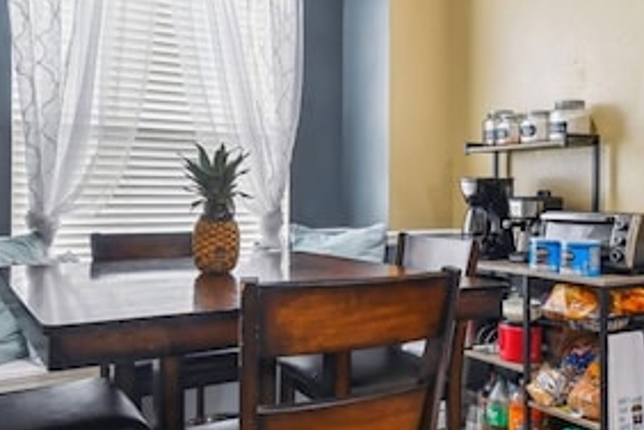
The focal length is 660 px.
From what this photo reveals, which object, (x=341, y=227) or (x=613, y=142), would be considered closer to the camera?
(x=613, y=142)

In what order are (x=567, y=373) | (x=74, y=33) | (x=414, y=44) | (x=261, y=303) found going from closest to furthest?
(x=261, y=303), (x=567, y=373), (x=74, y=33), (x=414, y=44)

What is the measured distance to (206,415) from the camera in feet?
9.57

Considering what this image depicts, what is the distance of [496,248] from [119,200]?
178cm

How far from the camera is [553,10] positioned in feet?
9.84

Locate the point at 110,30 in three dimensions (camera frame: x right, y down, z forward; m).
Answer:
(-0.99, -0.86, 3.05)

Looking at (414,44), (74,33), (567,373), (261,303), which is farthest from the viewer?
(414,44)

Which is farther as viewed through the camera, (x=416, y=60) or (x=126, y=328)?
(x=416, y=60)

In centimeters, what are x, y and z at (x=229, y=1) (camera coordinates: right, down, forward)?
(-47, -109, 333)

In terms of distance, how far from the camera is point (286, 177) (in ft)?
11.4

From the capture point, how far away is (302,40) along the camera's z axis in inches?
141

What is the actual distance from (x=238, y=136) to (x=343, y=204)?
0.81 metres

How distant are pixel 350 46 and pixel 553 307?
6.56 feet

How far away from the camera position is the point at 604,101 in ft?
9.07

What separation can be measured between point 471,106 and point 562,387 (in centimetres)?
160

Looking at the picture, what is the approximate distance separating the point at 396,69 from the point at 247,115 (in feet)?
2.71

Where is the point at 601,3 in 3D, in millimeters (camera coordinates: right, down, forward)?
(1185, -897, 2770)

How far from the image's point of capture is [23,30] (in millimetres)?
2819

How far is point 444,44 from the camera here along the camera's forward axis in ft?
11.8

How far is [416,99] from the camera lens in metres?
3.53

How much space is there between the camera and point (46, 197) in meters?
2.88

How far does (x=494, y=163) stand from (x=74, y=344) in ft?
8.24
